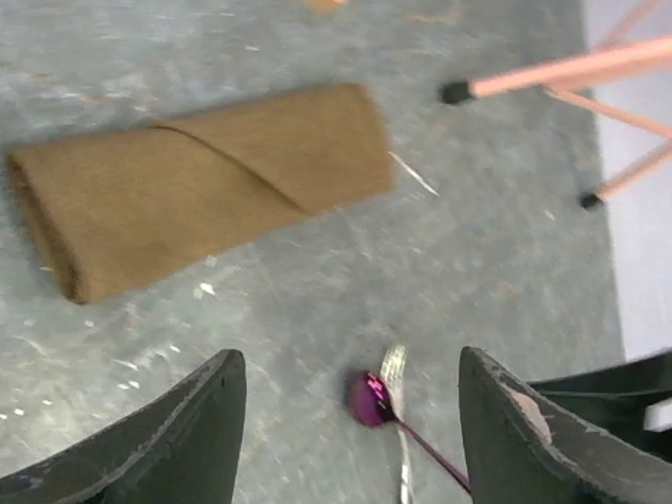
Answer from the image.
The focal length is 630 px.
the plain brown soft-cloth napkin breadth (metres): 0.079
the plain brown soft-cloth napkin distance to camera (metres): 0.338
